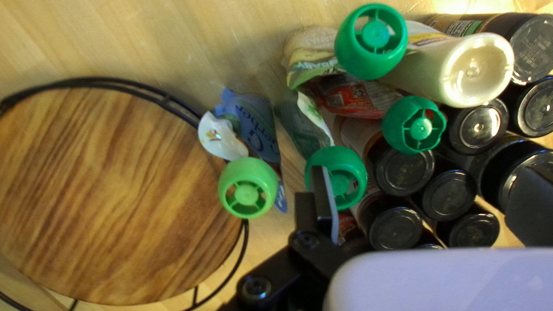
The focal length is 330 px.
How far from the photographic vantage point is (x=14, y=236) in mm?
302

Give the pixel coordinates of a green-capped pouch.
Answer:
(338,178)

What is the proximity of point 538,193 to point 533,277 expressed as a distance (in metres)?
0.07

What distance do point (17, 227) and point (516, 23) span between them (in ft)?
1.37

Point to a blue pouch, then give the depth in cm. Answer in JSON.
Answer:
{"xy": [256, 124], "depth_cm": 24.9}

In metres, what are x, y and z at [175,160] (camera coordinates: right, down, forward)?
(-0.088, 0.004, 0.292)

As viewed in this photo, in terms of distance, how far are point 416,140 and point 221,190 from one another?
107 millimetres

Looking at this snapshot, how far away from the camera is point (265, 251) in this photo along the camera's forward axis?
371 mm

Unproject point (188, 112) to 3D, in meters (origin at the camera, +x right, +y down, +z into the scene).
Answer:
(-0.075, -0.037, 0.285)

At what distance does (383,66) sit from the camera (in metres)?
0.15

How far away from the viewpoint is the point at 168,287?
34.4 centimetres

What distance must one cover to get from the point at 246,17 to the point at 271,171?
16.2 cm

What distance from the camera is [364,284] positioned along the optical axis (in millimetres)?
73

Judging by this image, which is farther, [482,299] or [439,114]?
[439,114]

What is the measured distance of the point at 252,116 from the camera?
0.818ft

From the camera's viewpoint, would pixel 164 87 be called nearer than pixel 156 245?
Yes

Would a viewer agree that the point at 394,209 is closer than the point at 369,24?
No

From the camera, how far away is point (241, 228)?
1.096ft

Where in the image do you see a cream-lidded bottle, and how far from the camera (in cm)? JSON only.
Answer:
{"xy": [477, 67], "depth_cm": 17.9}

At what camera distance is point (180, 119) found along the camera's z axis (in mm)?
280
